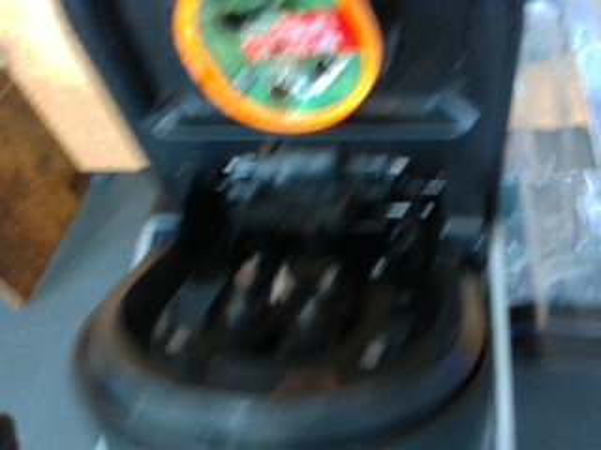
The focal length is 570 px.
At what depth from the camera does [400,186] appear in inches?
7.46

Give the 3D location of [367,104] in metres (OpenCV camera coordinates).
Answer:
(0.017, -0.036, 0.171)

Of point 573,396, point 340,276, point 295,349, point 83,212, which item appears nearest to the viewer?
point 295,349

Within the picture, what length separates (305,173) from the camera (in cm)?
18.3

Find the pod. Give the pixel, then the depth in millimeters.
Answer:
(277, 57), 147 millimeters

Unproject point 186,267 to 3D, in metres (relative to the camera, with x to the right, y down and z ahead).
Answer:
(-0.039, 0.014, 0.183)

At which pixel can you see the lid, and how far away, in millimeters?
(432, 70), 159 millimeters

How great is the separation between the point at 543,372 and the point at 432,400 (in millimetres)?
110

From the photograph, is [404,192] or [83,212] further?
[83,212]

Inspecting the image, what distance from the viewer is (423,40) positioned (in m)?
0.152

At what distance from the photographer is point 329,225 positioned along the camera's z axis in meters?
0.169

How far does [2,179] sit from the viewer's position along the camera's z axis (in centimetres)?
53.5

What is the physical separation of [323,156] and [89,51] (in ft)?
0.242

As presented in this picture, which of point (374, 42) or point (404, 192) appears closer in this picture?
point (374, 42)

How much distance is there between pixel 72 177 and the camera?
628 mm

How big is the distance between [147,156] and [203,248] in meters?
0.037

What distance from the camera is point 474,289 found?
155 millimetres

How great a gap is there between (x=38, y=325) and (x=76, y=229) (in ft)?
0.379

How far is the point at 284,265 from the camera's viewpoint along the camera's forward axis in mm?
164
